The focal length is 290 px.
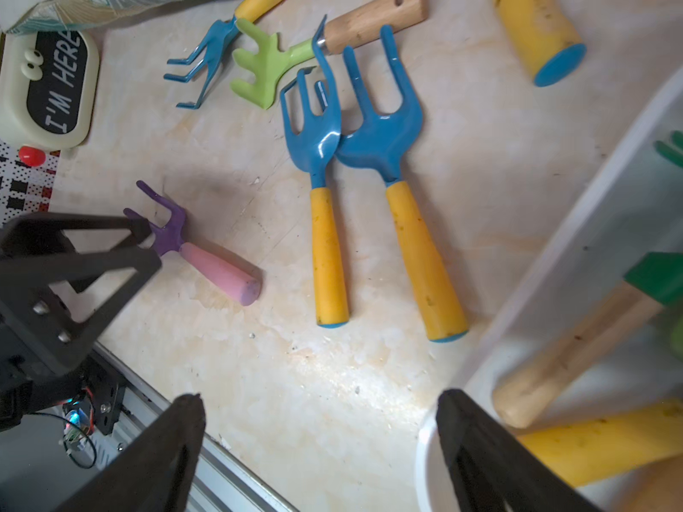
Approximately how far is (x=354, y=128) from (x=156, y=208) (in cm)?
27.5

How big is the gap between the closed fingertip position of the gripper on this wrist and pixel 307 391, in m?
0.16

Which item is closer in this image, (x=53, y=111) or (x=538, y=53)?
(x=538, y=53)

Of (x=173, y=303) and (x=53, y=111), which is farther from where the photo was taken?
(x=53, y=111)

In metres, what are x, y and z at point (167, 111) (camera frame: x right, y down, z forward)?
(-0.231, -0.178, 0.358)

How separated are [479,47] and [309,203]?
164mm

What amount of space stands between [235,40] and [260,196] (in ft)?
0.60

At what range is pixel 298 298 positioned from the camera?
0.835ft

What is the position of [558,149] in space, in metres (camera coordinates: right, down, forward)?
(0.132, -0.061, 0.189)

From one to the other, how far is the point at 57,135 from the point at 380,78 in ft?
1.65

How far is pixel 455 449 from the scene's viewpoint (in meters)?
0.09

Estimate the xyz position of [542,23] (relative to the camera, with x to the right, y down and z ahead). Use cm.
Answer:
(11.5, -12.5, 17.5)

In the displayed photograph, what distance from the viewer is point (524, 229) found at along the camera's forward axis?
192 millimetres

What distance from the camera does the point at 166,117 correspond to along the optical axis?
358 millimetres

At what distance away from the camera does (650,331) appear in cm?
16.1

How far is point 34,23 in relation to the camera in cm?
33.2

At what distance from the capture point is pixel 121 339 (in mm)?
358

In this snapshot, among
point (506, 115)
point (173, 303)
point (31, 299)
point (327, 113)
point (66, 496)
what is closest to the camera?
point (31, 299)

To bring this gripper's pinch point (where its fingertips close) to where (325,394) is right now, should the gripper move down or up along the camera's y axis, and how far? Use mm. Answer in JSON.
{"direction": "down", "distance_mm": 56}

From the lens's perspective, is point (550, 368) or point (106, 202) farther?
point (106, 202)

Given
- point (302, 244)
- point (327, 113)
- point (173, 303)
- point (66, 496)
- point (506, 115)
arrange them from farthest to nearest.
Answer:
1. point (66, 496)
2. point (173, 303)
3. point (302, 244)
4. point (327, 113)
5. point (506, 115)

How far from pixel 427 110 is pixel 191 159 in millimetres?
268

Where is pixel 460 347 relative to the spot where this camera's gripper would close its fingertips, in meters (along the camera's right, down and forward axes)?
(0.087, 0.007, 0.105)

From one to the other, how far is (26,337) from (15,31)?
18.20 inches

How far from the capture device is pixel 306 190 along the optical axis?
0.858ft

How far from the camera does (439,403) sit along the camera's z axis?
0.10 metres

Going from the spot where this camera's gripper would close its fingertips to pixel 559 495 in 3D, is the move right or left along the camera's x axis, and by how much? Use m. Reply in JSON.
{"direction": "right", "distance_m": 0.053}
